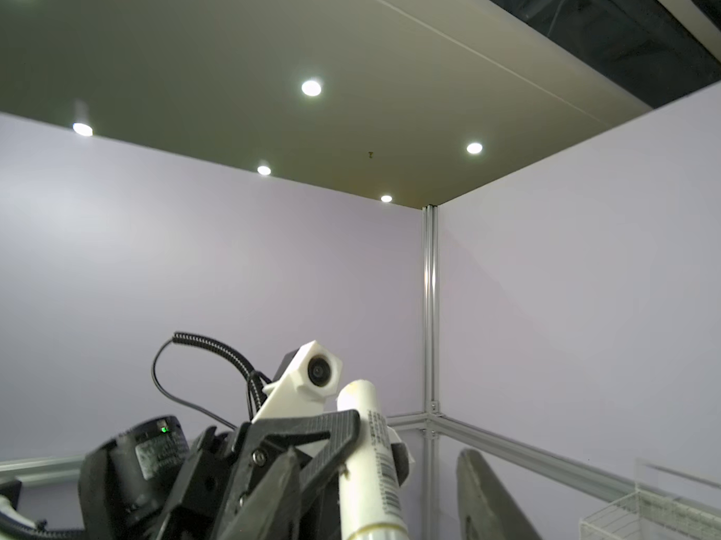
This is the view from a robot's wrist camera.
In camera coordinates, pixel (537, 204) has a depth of 70.3 cm.
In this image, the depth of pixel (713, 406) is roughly 44.3 cm.
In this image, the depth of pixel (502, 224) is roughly 78.2 cm.
